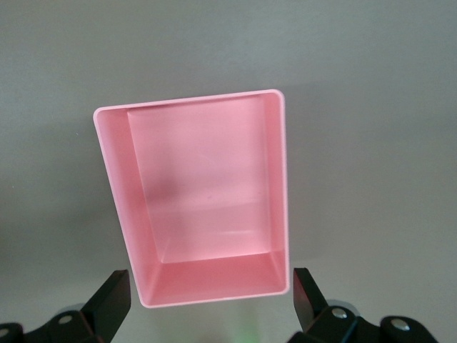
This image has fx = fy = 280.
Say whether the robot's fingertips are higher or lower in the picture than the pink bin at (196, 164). lower
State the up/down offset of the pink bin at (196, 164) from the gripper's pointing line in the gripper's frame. 37 mm up
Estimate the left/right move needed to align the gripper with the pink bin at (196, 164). 44 mm left
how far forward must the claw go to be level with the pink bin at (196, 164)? approx. 315 mm
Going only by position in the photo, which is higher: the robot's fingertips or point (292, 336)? the robot's fingertips
